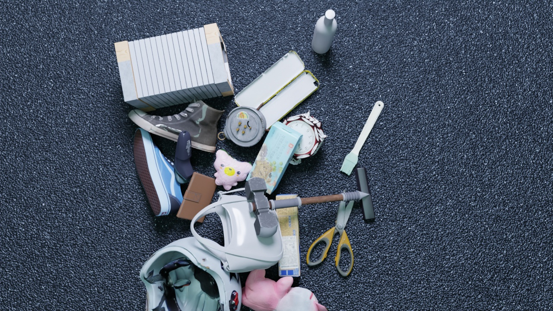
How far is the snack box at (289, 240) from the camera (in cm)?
101.9
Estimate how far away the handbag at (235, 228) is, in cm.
94.0
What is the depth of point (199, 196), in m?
1.016
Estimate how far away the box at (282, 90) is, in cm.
105.2
